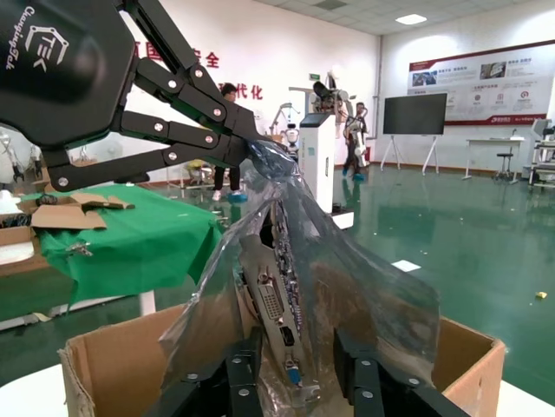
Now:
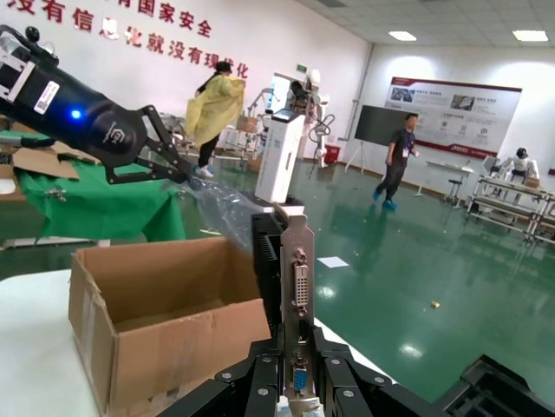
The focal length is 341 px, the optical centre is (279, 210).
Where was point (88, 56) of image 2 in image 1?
hidden
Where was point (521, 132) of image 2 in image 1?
out of view
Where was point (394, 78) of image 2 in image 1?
[411, 64]
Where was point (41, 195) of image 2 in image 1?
[62, 253]
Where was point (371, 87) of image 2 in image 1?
[389, 79]
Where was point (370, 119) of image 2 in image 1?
[396, 111]
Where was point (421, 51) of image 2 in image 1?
[435, 30]
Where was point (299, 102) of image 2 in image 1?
[325, 103]
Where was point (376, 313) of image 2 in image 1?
[472, 318]
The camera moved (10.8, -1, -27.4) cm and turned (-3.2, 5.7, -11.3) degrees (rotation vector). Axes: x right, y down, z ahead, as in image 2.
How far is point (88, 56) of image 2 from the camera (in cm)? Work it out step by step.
Match in image 1: hidden, so can't triangulate
Estimated depth: about 517.7 cm
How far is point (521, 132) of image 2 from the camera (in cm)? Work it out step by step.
Match in image 1: out of view, so can't triangulate
Estimated depth: about 556.1 cm
